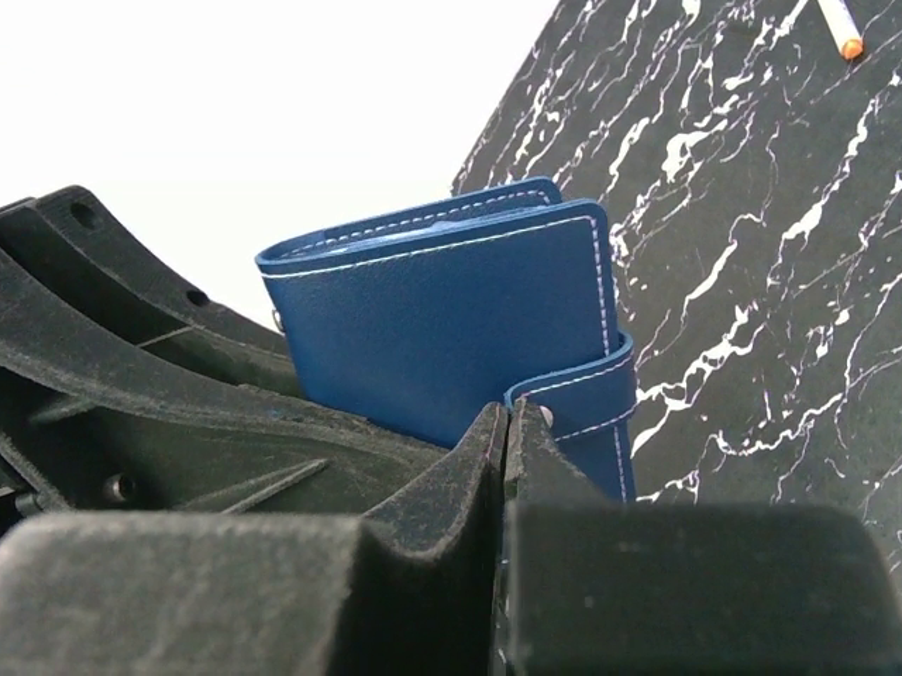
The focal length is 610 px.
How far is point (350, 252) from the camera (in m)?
0.13
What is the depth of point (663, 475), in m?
0.40
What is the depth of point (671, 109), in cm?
48.3
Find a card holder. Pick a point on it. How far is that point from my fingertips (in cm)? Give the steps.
Where the fingertips would meet: at (508, 416), depth ≈ 14.9 cm
Card holder: at (441, 299), depth ≈ 13.5 cm
Forward = object depth - fingertip depth = 13.5 - 14.9 = -1.4 cm
Right of the fingertips ≈ -1.4 cm
Down from the fingertips ≈ -2.8 cm
Distance = √(forward² + right² + down²) = √((-1.4)² + (-1.4)² + (-2.8)²) = 3.4 cm
